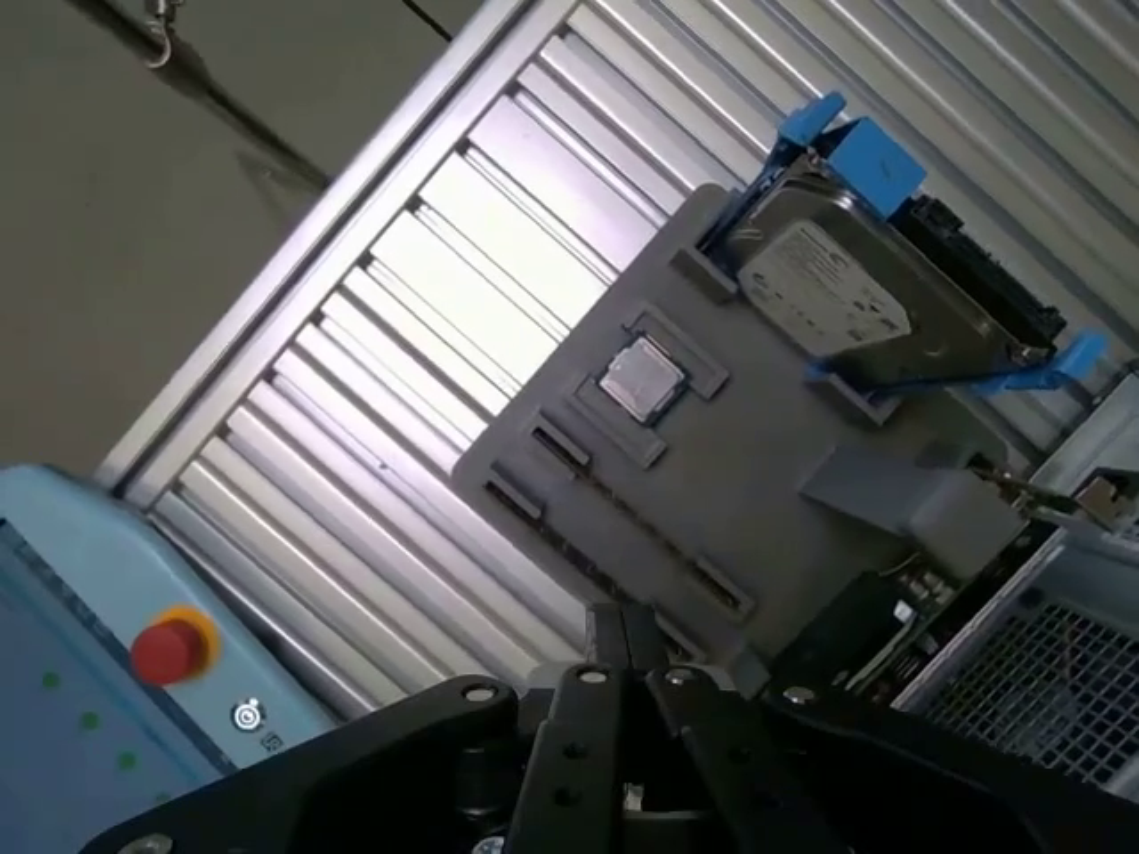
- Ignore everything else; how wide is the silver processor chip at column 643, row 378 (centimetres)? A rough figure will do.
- 3 centimetres.
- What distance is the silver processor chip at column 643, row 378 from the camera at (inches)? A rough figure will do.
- 14 inches.
